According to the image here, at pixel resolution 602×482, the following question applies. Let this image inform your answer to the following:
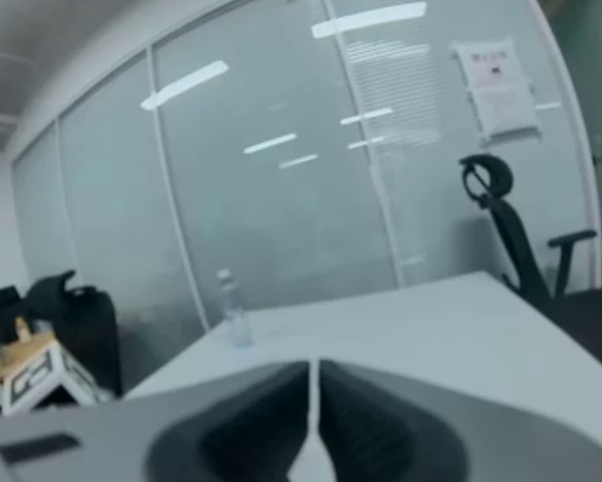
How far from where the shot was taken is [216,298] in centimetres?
141.1

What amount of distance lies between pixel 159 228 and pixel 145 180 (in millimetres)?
311

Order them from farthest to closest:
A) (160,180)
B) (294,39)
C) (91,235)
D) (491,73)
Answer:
(91,235) → (160,180) → (294,39) → (491,73)

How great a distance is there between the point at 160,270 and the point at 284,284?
793mm

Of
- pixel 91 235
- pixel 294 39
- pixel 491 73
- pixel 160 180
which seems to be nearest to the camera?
pixel 491 73

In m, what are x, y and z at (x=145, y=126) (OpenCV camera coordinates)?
(-0.954, -0.695, 1.398)

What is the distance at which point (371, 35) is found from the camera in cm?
103.8

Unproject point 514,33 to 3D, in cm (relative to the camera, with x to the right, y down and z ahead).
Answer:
(104.3, -103.0, 85.3)

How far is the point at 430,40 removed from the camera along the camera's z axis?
3.195 feet

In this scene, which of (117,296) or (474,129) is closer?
(474,129)

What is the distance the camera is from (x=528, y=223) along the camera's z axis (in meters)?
0.979

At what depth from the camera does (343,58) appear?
1083 mm

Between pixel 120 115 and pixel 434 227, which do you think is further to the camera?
pixel 120 115

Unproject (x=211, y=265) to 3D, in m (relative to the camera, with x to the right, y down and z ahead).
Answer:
(-0.490, 0.133, 1.392)

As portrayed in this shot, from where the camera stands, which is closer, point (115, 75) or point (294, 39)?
point (294, 39)

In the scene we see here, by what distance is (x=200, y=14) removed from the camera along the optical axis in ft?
3.951

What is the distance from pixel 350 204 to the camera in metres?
1.168

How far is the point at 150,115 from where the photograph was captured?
1.380 metres

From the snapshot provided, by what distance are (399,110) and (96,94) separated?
2.038 metres

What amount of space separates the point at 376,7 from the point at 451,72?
0.498 m

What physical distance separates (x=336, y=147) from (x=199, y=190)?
757mm

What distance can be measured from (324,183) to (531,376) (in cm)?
103.8

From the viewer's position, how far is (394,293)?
87.5cm
